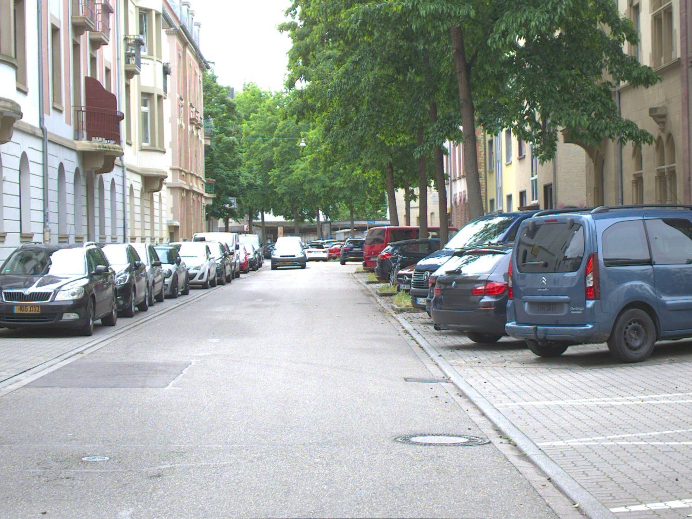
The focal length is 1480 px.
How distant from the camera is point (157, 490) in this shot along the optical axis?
934 centimetres

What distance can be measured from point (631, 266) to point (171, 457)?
26.2ft

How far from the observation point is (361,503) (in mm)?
8833

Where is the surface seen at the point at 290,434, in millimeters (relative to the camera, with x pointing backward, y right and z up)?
(-12109, -454, -1419)

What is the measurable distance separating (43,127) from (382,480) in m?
27.3

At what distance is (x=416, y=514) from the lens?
335 inches

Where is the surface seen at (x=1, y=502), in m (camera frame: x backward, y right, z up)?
(-8.92, -2.07, -1.45)

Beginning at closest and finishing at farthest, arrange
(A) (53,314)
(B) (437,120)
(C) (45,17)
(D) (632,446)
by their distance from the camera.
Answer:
1. (D) (632,446)
2. (A) (53,314)
3. (C) (45,17)
4. (B) (437,120)

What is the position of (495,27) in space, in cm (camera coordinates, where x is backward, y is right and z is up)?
(-3234, 327, 503)

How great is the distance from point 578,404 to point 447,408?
49.1 inches

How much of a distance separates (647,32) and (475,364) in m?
21.5

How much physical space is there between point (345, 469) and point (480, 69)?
23.4 metres

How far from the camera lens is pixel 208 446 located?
37.4ft

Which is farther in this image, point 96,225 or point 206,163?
point 206,163

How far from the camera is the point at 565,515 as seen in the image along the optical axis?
8.53 metres

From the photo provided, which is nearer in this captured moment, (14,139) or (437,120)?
(14,139)

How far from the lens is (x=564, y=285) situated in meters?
17.5

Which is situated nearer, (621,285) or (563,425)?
(563,425)

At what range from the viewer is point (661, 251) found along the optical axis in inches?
681

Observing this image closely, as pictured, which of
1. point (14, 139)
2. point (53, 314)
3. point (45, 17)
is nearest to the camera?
point (53, 314)

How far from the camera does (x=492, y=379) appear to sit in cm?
1728

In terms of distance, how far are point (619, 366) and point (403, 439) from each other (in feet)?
21.3

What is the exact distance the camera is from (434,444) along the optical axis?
1158 centimetres
